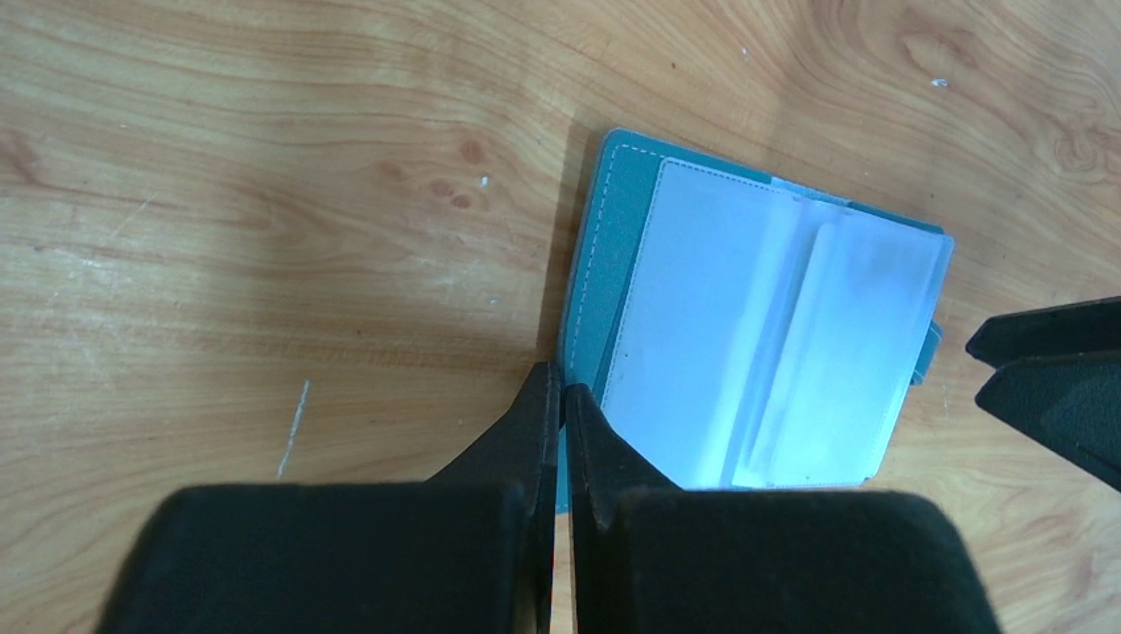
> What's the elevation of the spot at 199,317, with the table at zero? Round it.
~0.00 m
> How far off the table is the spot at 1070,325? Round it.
~0.07 m
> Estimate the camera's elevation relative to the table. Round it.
~0.13 m
